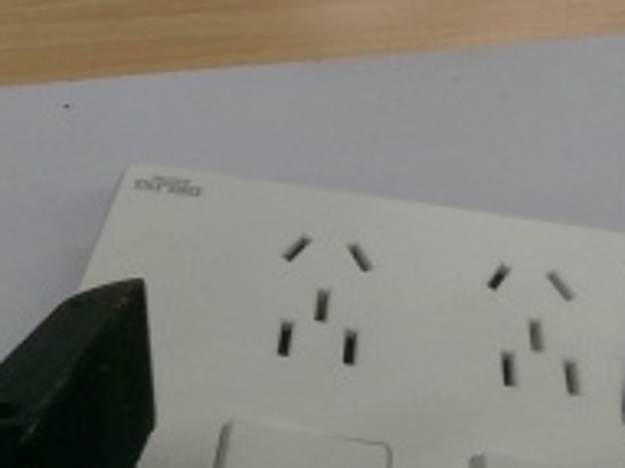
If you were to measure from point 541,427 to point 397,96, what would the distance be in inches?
5.25

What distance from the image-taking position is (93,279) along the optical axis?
14.3cm

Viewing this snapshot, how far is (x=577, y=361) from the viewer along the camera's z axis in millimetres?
141

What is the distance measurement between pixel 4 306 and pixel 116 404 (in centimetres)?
9.4

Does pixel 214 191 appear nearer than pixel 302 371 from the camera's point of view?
No

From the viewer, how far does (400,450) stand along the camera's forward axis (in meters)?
0.12

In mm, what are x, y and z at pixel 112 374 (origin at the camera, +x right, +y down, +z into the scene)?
(-24, 17, 84)

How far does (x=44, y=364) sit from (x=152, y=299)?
0.220 feet

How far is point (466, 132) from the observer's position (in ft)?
0.74

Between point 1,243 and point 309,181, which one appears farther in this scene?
point 309,181

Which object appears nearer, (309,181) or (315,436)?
(315,436)

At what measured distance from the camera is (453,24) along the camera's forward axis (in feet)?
1.02

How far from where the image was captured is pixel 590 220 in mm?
204

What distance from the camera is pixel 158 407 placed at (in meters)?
0.12

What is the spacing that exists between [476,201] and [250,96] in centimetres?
7.8

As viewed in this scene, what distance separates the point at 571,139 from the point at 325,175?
83mm

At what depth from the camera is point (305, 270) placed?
14.9cm

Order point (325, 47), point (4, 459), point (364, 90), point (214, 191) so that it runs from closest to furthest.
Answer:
point (4, 459) < point (214, 191) < point (364, 90) < point (325, 47)

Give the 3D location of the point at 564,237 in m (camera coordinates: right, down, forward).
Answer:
(0.058, 0.001, 0.164)

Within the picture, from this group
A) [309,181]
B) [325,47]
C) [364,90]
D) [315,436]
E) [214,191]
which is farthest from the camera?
[325,47]

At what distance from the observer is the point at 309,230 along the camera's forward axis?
0.16 metres

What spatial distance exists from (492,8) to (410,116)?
0.410ft

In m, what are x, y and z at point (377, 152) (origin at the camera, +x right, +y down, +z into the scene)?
(0.020, -0.024, 0.215)
